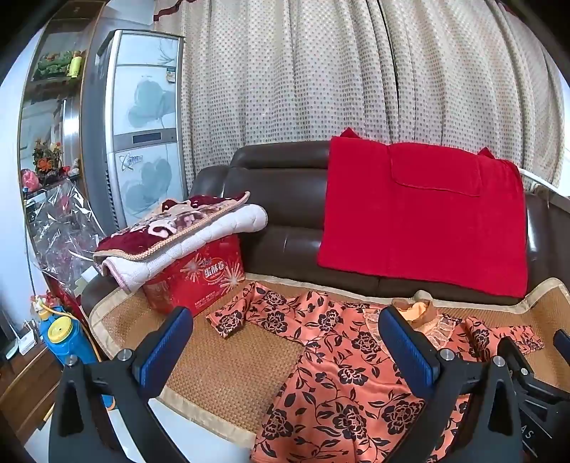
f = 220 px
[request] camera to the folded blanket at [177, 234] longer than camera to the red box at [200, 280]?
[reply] nope
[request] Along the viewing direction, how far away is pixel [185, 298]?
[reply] 55.1 centimetres
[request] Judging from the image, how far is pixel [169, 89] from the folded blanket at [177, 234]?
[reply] 105.0 centimetres
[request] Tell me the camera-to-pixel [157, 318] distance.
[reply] 56.7 centimetres
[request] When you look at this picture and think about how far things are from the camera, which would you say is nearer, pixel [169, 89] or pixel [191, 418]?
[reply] pixel [191, 418]
